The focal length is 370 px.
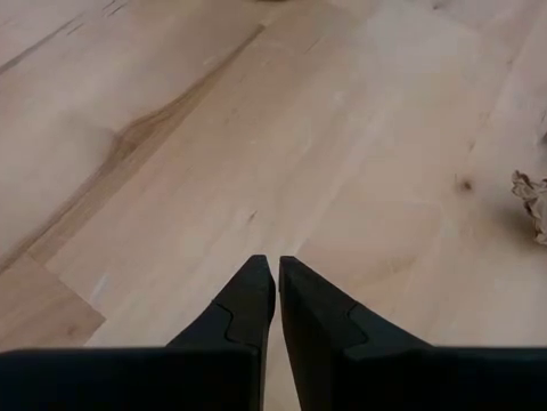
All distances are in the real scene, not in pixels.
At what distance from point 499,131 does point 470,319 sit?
10.7 centimetres

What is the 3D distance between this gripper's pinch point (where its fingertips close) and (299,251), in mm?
49

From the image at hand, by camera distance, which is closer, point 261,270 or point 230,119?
point 261,270

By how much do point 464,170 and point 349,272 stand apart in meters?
0.085

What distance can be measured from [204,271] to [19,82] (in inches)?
5.26

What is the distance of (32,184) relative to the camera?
15.0cm

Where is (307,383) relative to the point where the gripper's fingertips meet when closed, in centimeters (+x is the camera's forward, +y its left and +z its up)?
(-3.2, -0.6, -1.7)

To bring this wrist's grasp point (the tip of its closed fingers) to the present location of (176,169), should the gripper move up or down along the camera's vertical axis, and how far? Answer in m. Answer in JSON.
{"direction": "up", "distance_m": 0.037}

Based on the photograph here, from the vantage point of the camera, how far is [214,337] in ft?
0.194

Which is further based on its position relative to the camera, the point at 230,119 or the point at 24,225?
the point at 230,119

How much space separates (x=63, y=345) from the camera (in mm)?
125

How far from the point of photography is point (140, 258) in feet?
0.474

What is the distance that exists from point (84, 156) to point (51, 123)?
26mm

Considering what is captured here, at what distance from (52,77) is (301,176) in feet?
0.440

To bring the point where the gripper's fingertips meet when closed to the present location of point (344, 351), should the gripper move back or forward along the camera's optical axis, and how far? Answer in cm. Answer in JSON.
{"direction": "back", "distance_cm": 5.1}

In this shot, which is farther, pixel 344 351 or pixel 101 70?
pixel 101 70

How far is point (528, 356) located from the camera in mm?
37

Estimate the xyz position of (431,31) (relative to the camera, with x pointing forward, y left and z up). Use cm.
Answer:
(23.7, -9.7, 10.8)

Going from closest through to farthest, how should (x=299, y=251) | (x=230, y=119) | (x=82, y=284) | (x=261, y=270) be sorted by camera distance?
(x=261, y=270) → (x=82, y=284) → (x=299, y=251) → (x=230, y=119)

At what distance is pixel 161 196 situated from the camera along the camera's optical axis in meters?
0.158

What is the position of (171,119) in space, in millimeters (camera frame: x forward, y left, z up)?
(177, 50, 42)

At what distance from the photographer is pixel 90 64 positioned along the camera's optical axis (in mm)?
184

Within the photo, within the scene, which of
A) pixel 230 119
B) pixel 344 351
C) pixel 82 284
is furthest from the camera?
pixel 230 119

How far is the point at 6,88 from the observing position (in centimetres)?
17.0

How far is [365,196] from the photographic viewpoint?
175 millimetres

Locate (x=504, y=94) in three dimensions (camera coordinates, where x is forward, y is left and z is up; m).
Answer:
(0.221, -0.131, 0.063)

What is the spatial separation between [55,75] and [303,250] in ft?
0.493
